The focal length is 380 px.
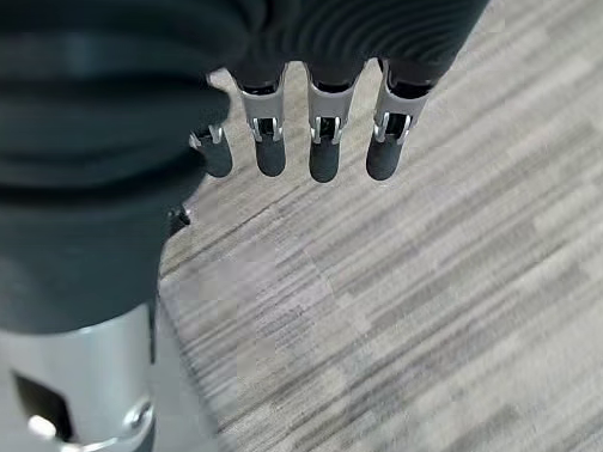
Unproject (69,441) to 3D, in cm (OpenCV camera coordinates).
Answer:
(-3.9, 3.7, 6.0)

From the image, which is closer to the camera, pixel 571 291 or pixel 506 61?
pixel 571 291

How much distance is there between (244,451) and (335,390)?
172 millimetres

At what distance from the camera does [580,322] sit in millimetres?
550

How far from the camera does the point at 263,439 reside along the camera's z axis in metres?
0.560

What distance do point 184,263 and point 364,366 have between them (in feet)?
1.246

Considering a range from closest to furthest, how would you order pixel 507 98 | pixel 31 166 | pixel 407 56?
pixel 31 166 < pixel 407 56 < pixel 507 98

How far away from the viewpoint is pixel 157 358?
21.34 inches

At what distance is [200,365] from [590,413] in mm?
588

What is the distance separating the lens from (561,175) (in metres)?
0.643

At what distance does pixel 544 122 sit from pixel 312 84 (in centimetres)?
69.6

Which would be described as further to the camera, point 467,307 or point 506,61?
point 506,61

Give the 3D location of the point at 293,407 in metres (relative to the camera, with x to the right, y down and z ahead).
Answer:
(-0.013, 0.288, 0.572)

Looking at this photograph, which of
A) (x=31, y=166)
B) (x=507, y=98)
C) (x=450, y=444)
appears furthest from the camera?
(x=507, y=98)

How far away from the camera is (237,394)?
0.594 metres

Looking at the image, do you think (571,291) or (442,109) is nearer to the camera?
(571,291)

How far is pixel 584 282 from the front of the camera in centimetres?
57.1

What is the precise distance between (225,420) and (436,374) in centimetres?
34.1

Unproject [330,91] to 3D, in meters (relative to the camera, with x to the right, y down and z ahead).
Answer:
(0.011, -0.050, 0.146)

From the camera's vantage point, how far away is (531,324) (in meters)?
0.560

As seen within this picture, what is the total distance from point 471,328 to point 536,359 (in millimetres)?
95

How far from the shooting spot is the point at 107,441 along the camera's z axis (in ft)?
0.205

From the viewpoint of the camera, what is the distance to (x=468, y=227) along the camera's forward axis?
2.091 ft
